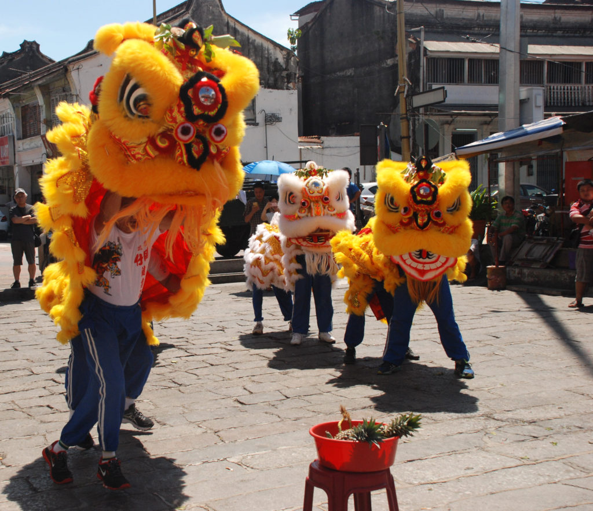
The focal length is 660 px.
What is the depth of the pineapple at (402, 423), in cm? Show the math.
Opposite edges: (382, 429), (421, 423)
Physical size ≈ 14.6 cm
Size in the image = sqrt((421 - 382)^2 + (429 - 423)^2) = 39 px
Depth = focal length * physical size / size in the image = 660 * 14.6 / 39 = 247.1 cm
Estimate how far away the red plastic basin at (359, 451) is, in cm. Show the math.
Opposite edges: (309, 433), (395, 455)
Physical size ≈ 32.0 cm
Size in the image = sqrt((395 - 309)^2 + (455 - 433)^2) = 89 px
Depth = focal length * physical size / size in the image = 660 * 32.0 / 89 = 237.3 cm
